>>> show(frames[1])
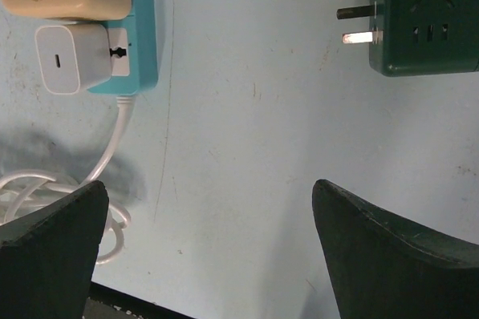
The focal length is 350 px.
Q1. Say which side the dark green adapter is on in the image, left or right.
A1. right

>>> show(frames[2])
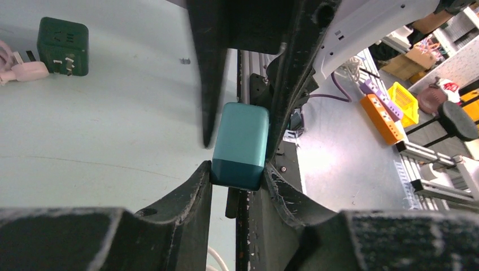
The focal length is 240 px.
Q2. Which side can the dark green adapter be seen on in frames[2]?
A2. left

